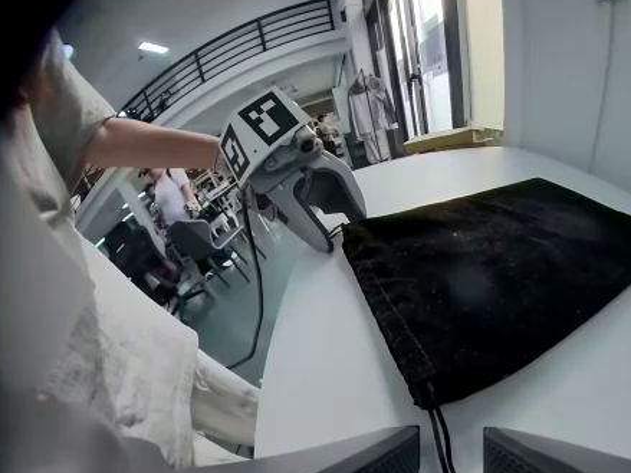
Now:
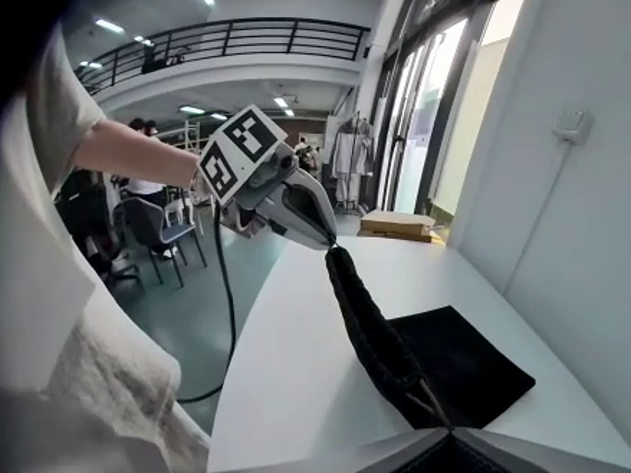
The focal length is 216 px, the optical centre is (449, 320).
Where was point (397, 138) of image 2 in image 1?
[411, 78]
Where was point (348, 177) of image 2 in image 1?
[374, 136]
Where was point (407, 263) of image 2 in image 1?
[468, 168]
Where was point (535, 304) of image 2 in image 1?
[627, 180]
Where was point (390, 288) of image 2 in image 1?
[461, 178]
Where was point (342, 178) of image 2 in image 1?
[369, 139]
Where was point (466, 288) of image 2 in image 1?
[545, 171]
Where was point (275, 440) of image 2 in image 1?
[356, 330]
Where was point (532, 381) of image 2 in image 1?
out of view
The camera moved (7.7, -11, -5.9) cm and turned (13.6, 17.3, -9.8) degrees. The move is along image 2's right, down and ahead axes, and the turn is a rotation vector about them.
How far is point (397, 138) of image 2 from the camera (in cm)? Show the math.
Same point in image 1: (411, 78)
Lens distortion: too large to triangulate
Depth ≈ 187.2 cm
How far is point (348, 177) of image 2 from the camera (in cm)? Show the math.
Same point in image 1: (374, 136)
Lens distortion: too large to triangulate
Depth ≈ 288.6 cm
